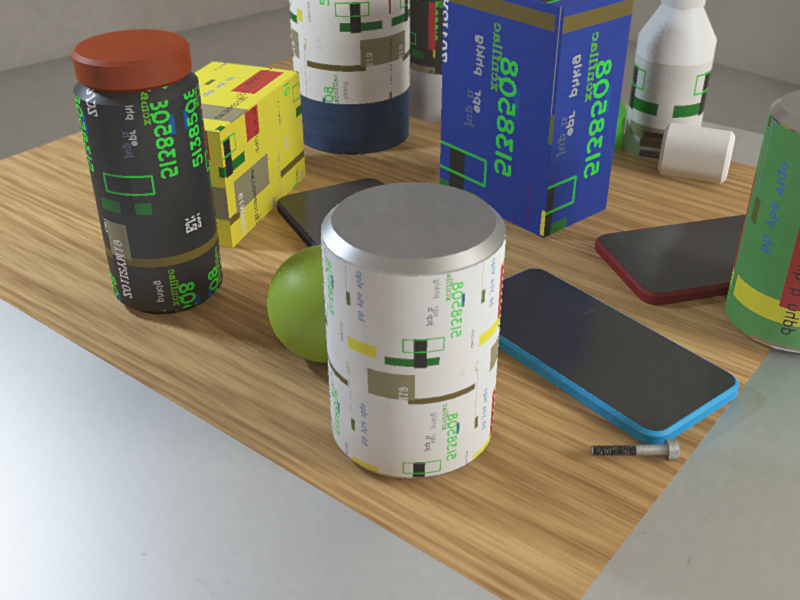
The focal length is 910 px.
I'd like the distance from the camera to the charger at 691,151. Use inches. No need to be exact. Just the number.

25

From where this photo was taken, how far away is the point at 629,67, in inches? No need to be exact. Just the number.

141

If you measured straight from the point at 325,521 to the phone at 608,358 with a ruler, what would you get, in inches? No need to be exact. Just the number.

7

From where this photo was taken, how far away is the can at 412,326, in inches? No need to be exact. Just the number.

14

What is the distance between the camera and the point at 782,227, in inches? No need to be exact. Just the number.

17

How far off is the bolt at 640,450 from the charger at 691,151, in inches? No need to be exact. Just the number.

12

